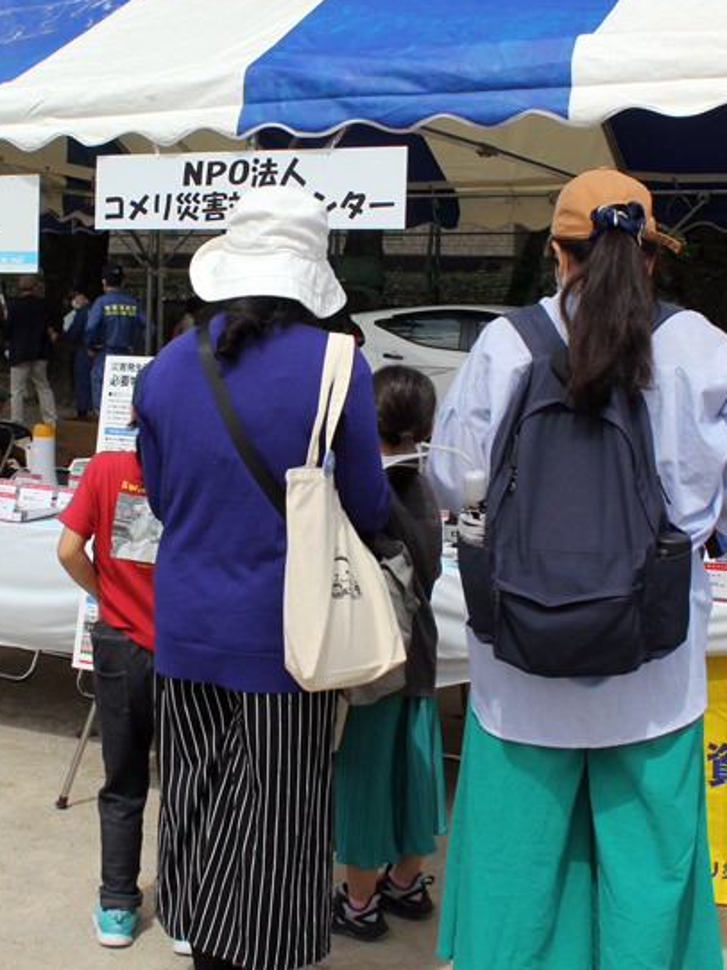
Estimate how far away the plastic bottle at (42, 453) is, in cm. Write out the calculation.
Opposite edges: (41, 422), (43, 483)
True size ≈ 22.1 cm
Apparent size = sqrt((43 - 41)^2 + (483 - 422)^2) = 61 px
Focal length ≈ 1290 px
Depth = focal length * true size / apparent size = 1290 * 22.1 / 61 = 467.4 cm
